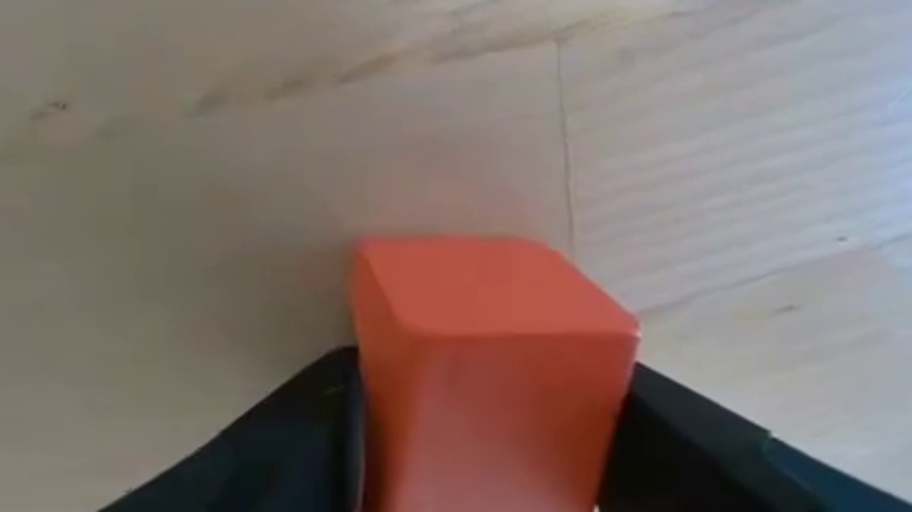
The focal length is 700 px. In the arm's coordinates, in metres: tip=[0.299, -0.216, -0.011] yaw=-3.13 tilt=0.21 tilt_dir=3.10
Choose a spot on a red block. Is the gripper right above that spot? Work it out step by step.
Red block: at (478, 413)
Where the gripper would land: (472, 374)
Gap right in the picture ≈ -0.007 m
Gap up in the picture ≈ 0.011 m, after correcting for the viewing angle (in raw pixels, the point is below the landing spot)
Picture right, in the arm's axes = (cos(yaw), sin(yaw)) = (cos(-3.13), sin(-3.13)) = (-1.000, -0.012)
Picture up, in the arm's axes = (-sin(yaw), cos(yaw)) = (0.012, -1.000)
Move = gap right × picture right + gap up × picture up = -0.007 × (-1.000, -0.012) + 0.011 × (0.012, -1.000) = (0.007, -0.011) m
Goal = tip + move = (0.299, -0.216) + (0.007, -0.011) = (0.306, -0.227) m
Length of the move = √(0.007² + (-0.011)²) = 0.013 m
Lined up (within 0.02 m)? 0.013 < 0.02, so yes
